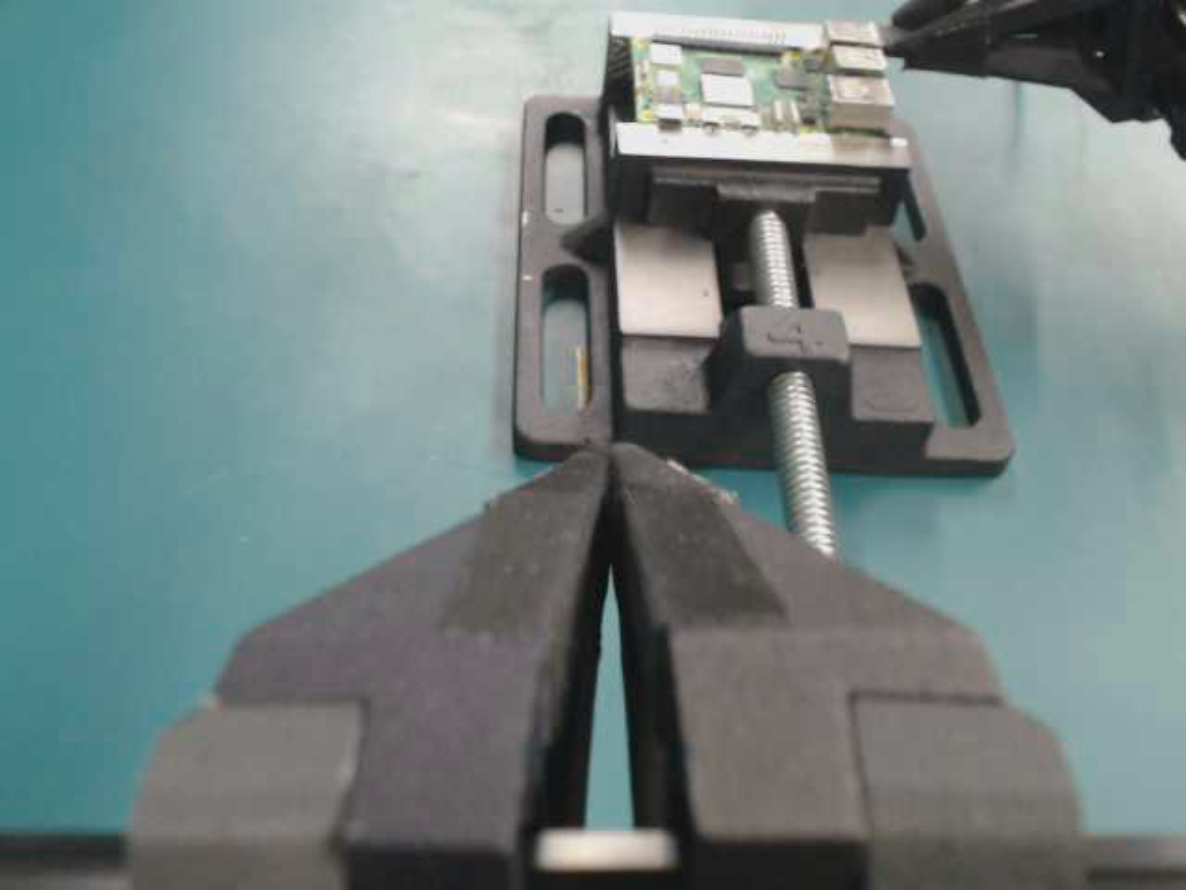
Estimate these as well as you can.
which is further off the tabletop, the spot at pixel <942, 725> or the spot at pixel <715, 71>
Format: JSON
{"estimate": "spot at pixel <942, 725>"}
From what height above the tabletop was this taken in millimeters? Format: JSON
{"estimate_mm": 295}
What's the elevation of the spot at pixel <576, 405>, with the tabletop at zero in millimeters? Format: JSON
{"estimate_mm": 0}
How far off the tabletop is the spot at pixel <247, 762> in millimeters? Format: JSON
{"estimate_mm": 238}
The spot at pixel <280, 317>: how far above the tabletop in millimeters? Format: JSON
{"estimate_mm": 0}
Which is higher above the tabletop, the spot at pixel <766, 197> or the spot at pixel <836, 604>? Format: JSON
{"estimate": "spot at pixel <836, 604>"}
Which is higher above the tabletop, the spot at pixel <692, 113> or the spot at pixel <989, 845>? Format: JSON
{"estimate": "spot at pixel <989, 845>"}
